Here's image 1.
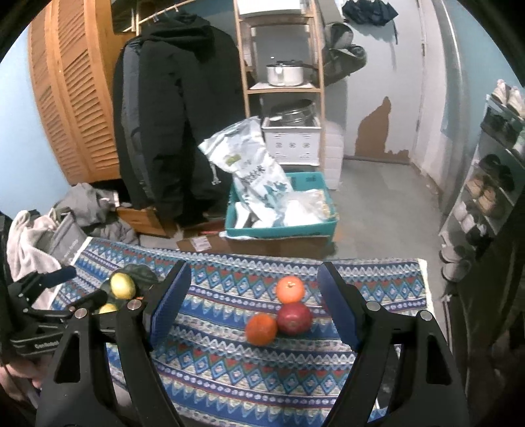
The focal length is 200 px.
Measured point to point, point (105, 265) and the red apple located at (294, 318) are 24.2 inches apart.
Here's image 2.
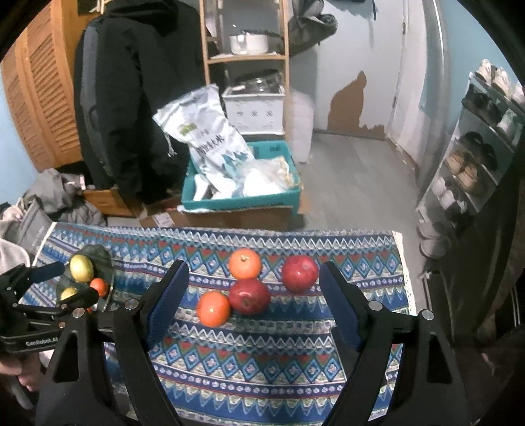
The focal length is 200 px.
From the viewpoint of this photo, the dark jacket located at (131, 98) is 18.2 inches away.
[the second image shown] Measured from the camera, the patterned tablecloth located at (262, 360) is 11.2 inches away.
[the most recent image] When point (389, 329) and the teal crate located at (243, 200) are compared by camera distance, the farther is the teal crate located at (243, 200).
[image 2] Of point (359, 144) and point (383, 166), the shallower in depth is point (383, 166).
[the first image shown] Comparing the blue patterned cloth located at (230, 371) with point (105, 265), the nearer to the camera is the blue patterned cloth located at (230, 371).
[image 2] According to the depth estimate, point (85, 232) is 18.5 inches from the camera.
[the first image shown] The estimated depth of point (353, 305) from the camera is 2.9 inches.
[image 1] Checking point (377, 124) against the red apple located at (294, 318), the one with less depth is the red apple located at (294, 318).
